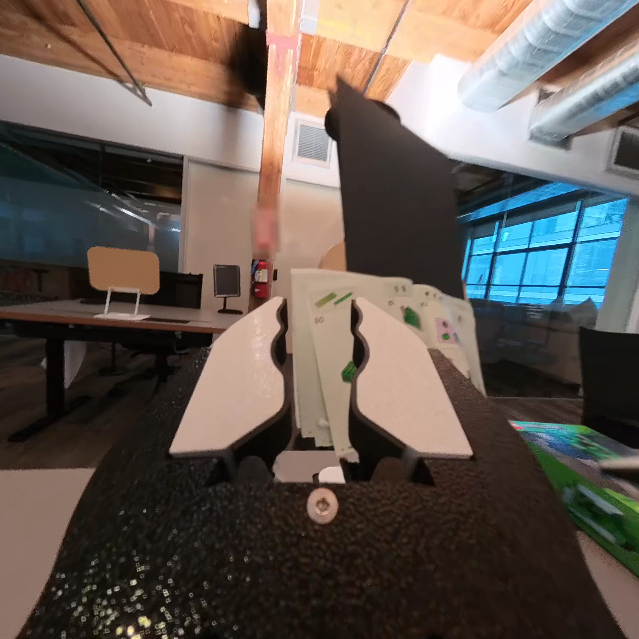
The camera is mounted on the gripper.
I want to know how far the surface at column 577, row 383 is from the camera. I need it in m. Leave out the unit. 3.43
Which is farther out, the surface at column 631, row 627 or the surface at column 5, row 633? surface at column 631, row 627
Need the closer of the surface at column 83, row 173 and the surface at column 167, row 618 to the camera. surface at column 167, row 618
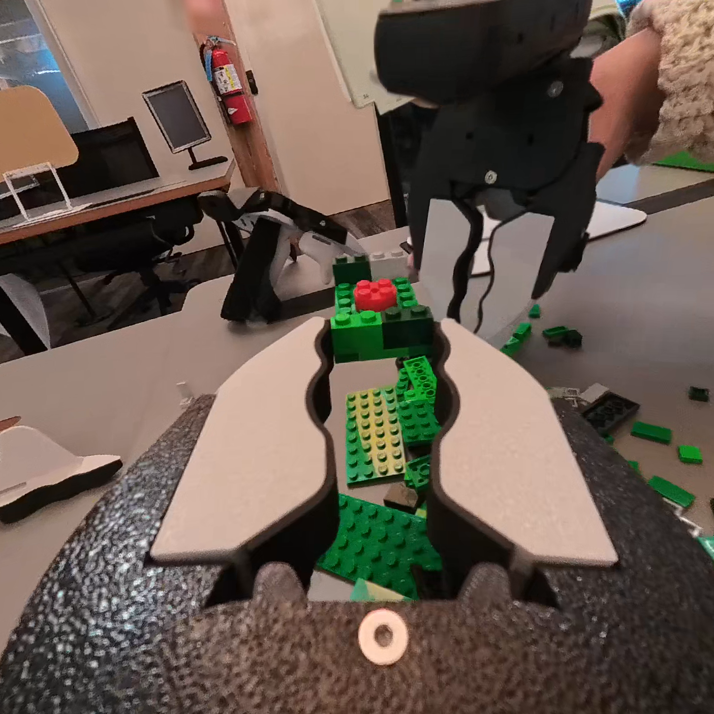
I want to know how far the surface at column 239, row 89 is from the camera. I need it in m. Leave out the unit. 1.98
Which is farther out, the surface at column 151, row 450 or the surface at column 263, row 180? surface at column 263, row 180
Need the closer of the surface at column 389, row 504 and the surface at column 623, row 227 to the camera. surface at column 389, row 504
